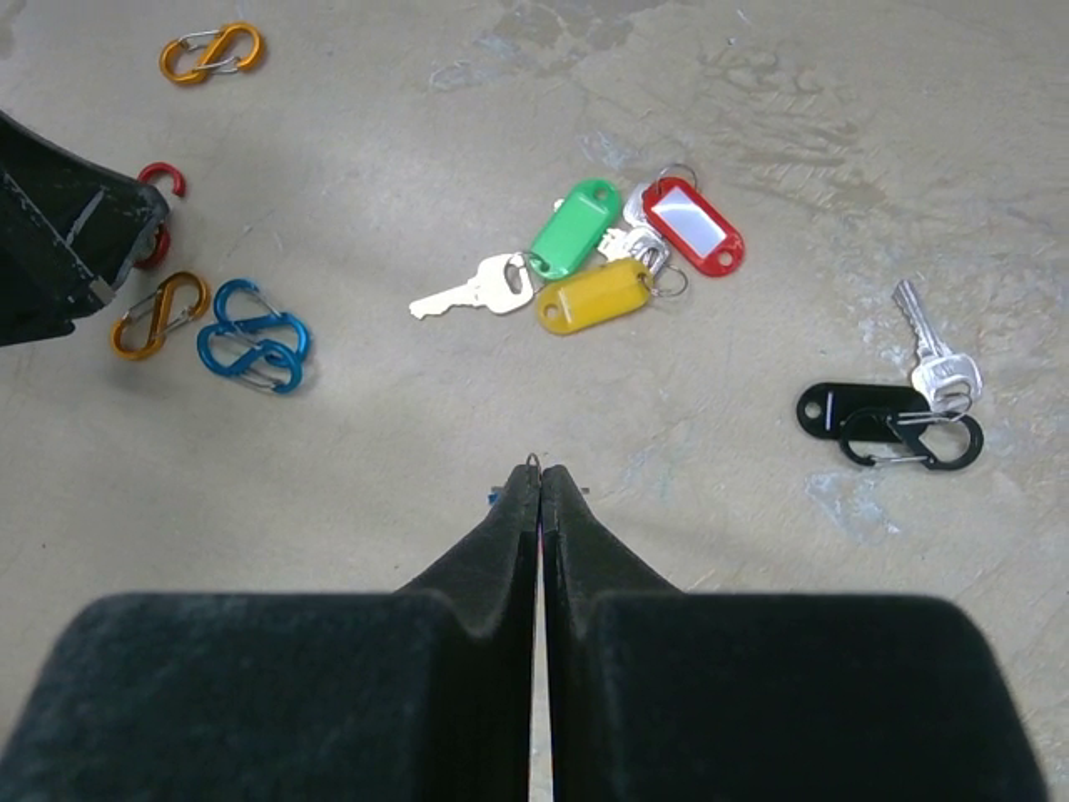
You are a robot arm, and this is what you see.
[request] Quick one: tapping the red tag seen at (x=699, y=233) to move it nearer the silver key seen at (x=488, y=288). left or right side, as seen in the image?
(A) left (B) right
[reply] (B) right
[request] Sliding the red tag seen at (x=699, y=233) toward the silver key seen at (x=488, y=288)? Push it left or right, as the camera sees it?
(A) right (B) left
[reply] (B) left
